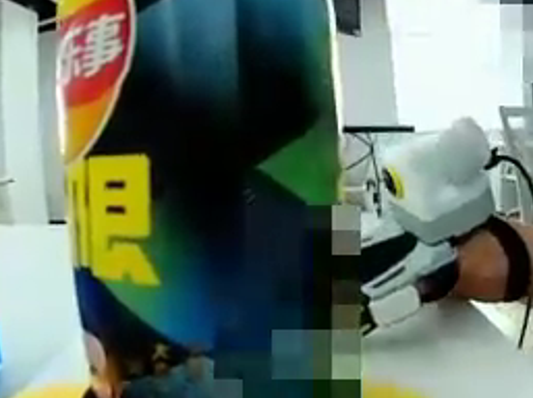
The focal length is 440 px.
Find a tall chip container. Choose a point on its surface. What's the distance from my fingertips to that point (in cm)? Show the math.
Where the fingertips would meet: at (212, 347), depth ≈ 12.4 cm
Tall chip container: at (206, 214), depth ≈ 7.2 cm
Forward = object depth - fingertip depth = 7.2 - 12.4 = -5.2 cm
Right of the fingertips ≈ 0.0 cm
Down from the fingertips ≈ -4.5 cm
Distance = √(forward² + right² + down²) = √((-5.2)² + 0.0² + (-4.5)²) = 6.9 cm
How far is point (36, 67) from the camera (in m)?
4.365
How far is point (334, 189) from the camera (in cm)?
8.3
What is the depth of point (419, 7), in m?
3.962
